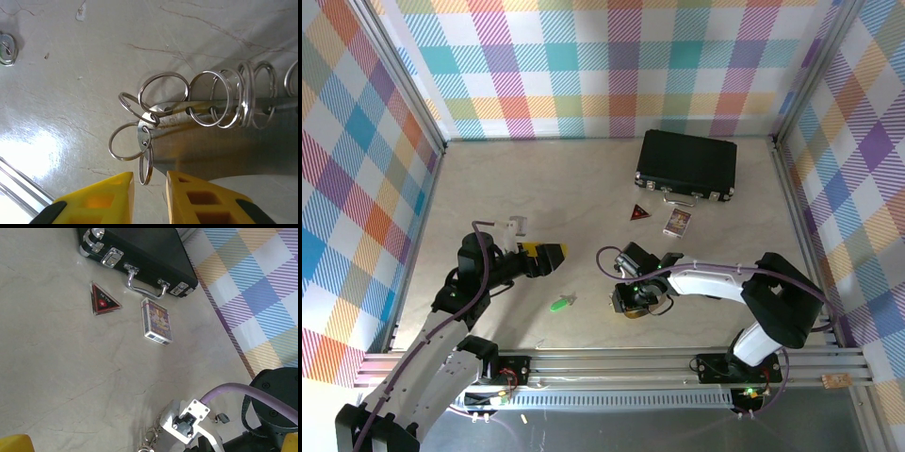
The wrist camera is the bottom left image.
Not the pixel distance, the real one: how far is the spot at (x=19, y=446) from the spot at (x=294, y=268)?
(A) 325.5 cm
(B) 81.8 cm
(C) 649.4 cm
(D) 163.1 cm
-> (B)
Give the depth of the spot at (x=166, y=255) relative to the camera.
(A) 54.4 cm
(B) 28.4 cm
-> (A)
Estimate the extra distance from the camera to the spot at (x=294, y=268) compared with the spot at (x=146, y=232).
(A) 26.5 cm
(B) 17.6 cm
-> (B)
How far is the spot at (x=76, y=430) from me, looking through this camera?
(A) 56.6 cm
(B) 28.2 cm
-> (B)
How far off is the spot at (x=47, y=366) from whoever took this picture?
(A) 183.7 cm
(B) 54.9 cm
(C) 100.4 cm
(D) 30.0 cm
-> (D)
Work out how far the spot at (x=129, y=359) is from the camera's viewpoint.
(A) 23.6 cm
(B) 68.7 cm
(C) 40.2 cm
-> (C)
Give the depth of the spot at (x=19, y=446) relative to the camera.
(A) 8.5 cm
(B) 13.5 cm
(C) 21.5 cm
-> (A)
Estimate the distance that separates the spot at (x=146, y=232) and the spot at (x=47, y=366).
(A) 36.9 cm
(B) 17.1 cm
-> (A)
